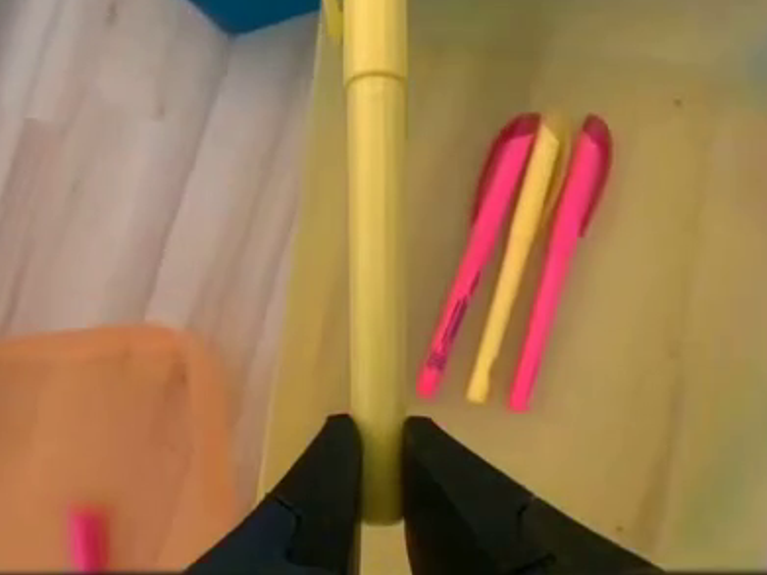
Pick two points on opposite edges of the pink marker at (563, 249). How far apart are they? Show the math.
Actual size ≈ 13.5 cm
Endpoints: (515, 408), (603, 121)
Size in the image = √((603 − 515)² + (408 − 121)²) = 300 px
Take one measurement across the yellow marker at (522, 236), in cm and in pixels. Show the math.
Actual size ≈ 13.4 cm
Endpoints: (478, 403), (553, 123)
Size in the image = √((553 − 478)² + (403 − 123)²) = 290 px
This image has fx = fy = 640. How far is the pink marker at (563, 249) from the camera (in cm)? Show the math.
Depth = focal length × actual size / size in the image = 640 × 13.5 / 300 = 28.8 cm
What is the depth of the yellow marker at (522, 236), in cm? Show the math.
Depth = focal length × actual size / size in the image = 640 × 13.4 / 290 = 29.6 cm
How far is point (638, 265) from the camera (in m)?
0.293
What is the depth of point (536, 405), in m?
0.298
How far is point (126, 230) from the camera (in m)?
0.320
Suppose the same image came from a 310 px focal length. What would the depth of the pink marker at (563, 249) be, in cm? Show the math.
Depth = focal length × actual size / size in the image = 310 × 13.5 / 300 = 13.9 cm
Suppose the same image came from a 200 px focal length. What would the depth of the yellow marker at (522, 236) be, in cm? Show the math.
Depth = focal length × actual size / size in the image = 200 × 13.4 / 290 = 9.2 cm
